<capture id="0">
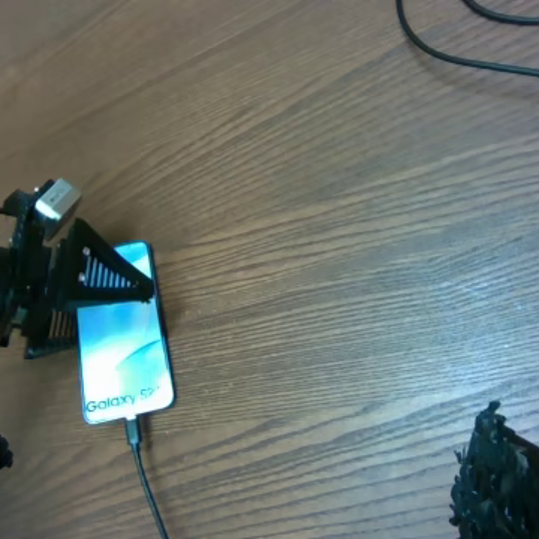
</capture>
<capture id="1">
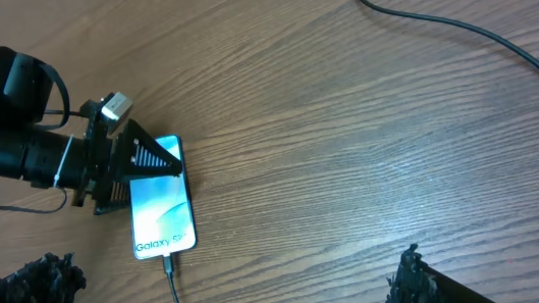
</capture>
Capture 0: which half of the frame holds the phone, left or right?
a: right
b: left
b
